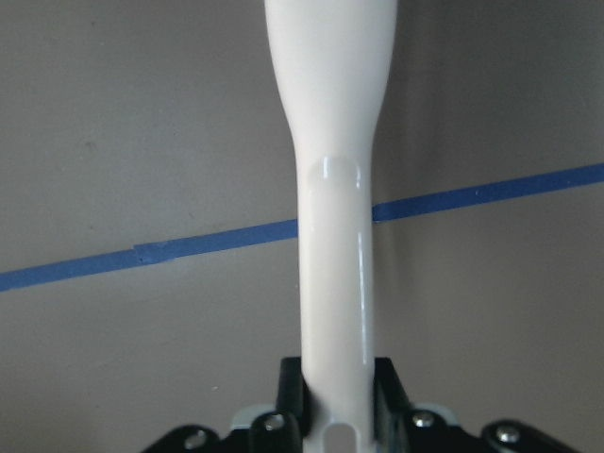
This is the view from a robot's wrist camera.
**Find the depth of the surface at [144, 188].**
0.207 m.

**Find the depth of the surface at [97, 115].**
0.194 m.

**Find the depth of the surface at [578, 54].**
0.196 m.

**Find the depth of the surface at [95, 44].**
0.184 m.

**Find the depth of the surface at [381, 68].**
0.131 m.

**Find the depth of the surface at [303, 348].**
0.137 m.

